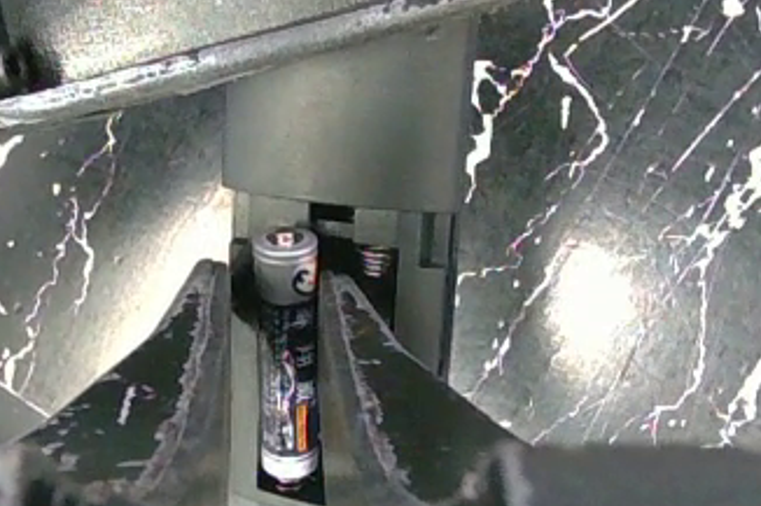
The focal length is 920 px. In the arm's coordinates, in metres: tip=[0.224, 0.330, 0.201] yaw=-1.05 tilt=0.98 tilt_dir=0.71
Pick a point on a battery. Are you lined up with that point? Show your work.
Battery: at (285, 255)
Spot straight below the gripper: (287, 301)
Offset right in the picture: about 0.002 m
Offset up in the picture: about 0.008 m
Picture right, in the arm's axes = (cos(yaw), sin(yaw)) = (cos(-1.05), sin(-1.05)) = (0.498, -0.867)
Picture up, in the arm's axes = (-sin(yaw), cos(yaw)) = (0.867, 0.498)
Move = offset right * picture right + offset up * picture up = 0.002 * (0.498, -0.867) + 0.008 * (0.867, 0.498) = (0.008, 0.002) m
Goal = tip + move = (0.224, 0.330) + (0.008, 0.002) = (0.232, 0.332) m
Length of the move = sqrt(0.008^2 + 0.002^2) = 0.008 m
Lined up (within 0.02 m)? 0.008 < 0.02, so yes
